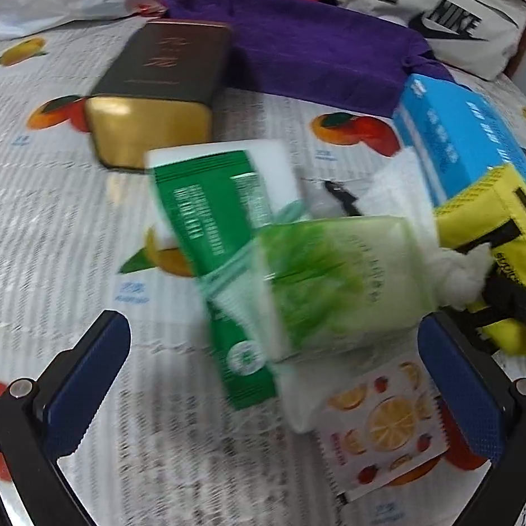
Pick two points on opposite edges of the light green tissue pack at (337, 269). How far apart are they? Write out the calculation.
Real span ≈ 5.4 cm
Edges: (330, 219), (350, 349)
Span in pixels = sqrt((350 - 330)^2 + (349 - 219)^2) = 132 px
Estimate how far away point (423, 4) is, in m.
0.389
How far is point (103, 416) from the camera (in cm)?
12.6
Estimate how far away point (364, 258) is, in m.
0.133
